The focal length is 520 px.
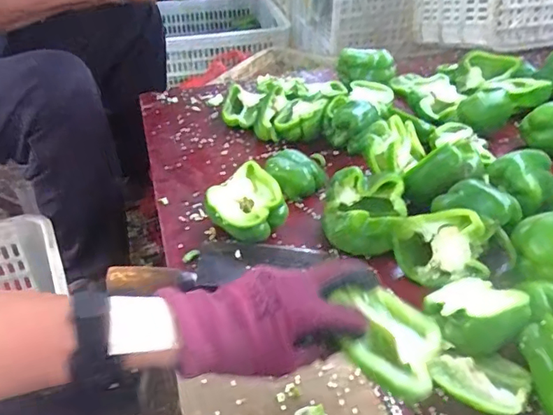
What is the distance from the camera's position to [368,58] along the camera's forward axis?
34.24 inches

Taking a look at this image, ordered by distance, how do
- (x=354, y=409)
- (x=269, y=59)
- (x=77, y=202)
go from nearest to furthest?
1. (x=354, y=409)
2. (x=77, y=202)
3. (x=269, y=59)

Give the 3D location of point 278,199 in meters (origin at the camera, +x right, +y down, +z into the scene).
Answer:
(0.002, -0.009, 0.614)

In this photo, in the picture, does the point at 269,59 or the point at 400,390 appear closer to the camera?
the point at 400,390

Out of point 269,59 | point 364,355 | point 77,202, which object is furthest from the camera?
point 269,59

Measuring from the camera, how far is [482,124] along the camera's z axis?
0.772 meters

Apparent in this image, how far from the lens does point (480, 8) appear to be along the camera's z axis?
37.57 inches

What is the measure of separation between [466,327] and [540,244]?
14.0 cm

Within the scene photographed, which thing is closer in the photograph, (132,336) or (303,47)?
(132,336)

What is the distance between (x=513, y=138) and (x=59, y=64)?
0.648 m

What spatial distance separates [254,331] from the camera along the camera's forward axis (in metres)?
0.366

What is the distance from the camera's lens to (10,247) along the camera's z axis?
2.505 feet

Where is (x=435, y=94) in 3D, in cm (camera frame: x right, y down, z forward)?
(25.2, -17.8, 83.1)

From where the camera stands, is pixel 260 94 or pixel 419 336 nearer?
pixel 419 336

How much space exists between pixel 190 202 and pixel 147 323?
1.135ft

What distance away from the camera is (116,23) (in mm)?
776

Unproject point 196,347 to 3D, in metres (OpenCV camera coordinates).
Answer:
(-0.056, 0.098, 0.359)

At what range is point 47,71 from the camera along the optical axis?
2.036 ft

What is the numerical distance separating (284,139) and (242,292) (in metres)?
0.422

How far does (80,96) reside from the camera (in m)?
0.653

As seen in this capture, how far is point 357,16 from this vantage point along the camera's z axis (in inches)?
43.56

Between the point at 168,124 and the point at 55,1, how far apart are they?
0.240 metres

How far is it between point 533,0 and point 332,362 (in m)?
0.791
